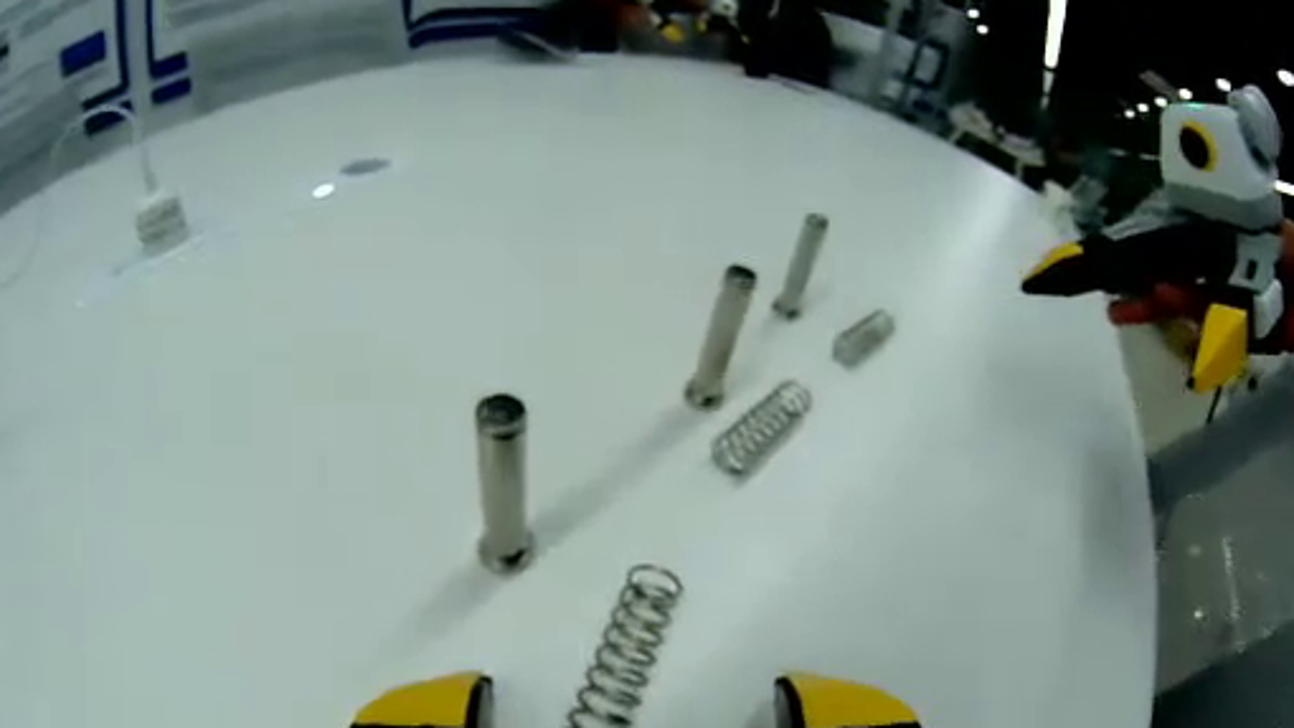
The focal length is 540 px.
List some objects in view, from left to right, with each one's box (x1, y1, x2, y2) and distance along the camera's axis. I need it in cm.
- metal pin: [474, 393, 533, 573]; 14.1 cm
- metal pin: [685, 264, 756, 408]; 18.1 cm
- metal coil spring: [710, 380, 812, 477]; 19.2 cm
- metal pin: [774, 213, 830, 320]; 23.6 cm

